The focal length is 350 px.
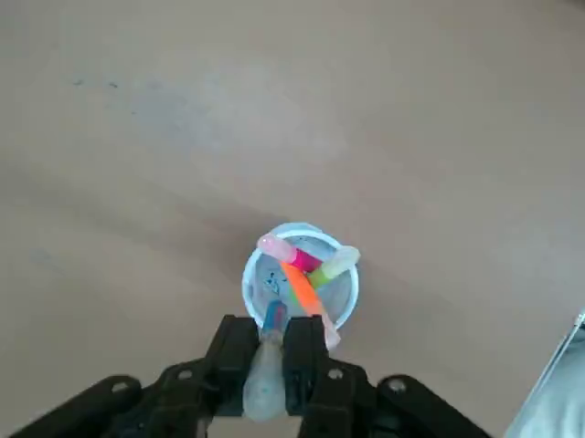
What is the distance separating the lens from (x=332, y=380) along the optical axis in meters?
0.098

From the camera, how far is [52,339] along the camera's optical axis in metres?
0.364

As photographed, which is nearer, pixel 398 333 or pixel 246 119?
pixel 246 119

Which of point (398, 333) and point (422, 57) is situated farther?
point (398, 333)

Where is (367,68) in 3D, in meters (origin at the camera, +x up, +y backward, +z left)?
(0.152, -0.347, -0.072)

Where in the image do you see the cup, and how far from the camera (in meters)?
(271,285), 0.362 meters

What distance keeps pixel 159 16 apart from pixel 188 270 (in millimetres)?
249

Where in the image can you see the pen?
(273, 317)

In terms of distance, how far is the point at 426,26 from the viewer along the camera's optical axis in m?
0.345

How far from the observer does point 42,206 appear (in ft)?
1.145

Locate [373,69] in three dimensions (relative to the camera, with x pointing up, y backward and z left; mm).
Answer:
(151, -347, -77)

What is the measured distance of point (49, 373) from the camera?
1.209 ft

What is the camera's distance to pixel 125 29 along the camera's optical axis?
335 mm

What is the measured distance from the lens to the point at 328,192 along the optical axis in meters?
0.359

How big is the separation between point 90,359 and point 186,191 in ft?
0.675

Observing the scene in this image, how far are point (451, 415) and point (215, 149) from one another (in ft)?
1.027

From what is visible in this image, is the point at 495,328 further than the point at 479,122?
Yes

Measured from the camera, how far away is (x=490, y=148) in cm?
36.0

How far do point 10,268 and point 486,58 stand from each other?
524 mm
